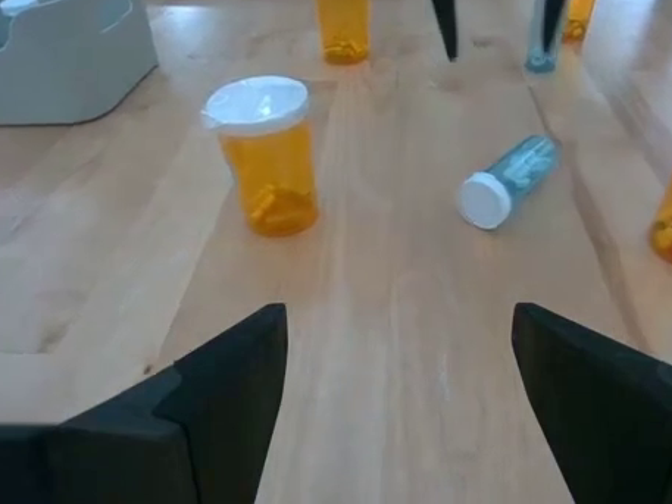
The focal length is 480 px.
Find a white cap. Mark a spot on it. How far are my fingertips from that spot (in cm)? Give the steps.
Where the fingertips would meet: at (404, 327), depth ≈ 11.0 cm
White cap: at (256, 106), depth ≈ 20.4 cm
Ahead = object depth − fingertip depth = 20.4 − 11.0 = 9.4 cm
Right of the fingertips ≈ -5.4 cm
Down from the fingertips ≈ -7.8 cm
Straight-line distance = √(ahead² + right² + down²) = √(9.4² + (-5.4)² + (-7.8)²) = 13.4 cm
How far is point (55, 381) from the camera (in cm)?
18.6
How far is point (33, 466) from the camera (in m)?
0.036
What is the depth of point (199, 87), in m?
0.376
